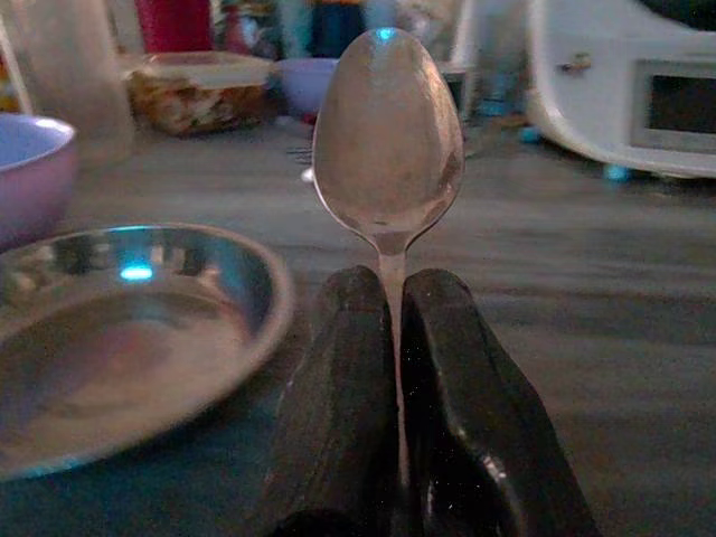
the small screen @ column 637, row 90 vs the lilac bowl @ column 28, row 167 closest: lilac bowl
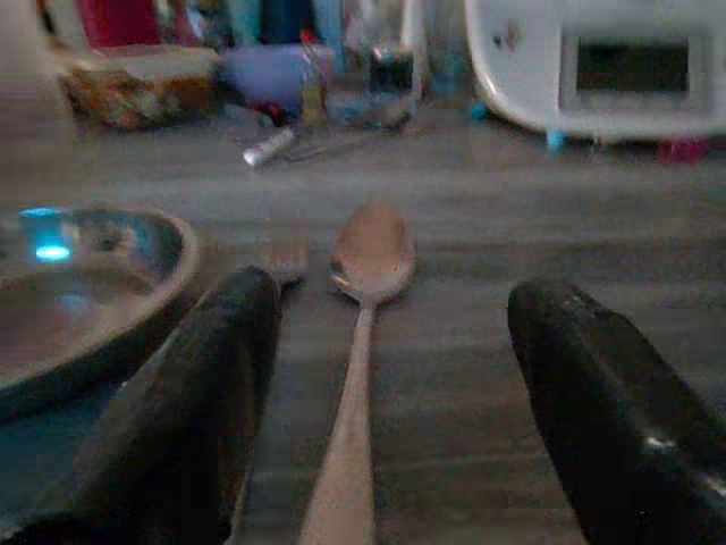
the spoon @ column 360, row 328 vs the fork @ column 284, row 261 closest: spoon
